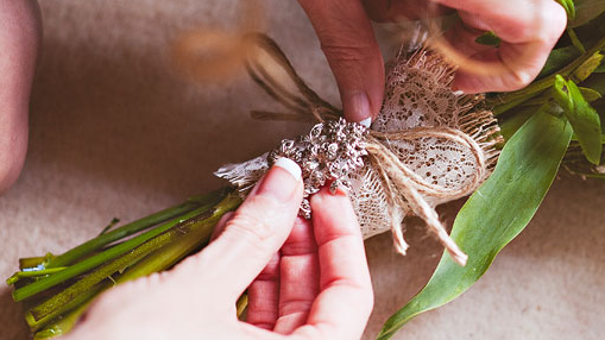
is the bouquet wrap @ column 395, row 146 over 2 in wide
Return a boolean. true
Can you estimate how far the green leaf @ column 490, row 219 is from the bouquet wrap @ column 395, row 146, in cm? around 5.6 cm
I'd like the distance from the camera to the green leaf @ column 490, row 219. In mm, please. around 517 mm
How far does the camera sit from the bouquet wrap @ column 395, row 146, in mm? around 522 mm
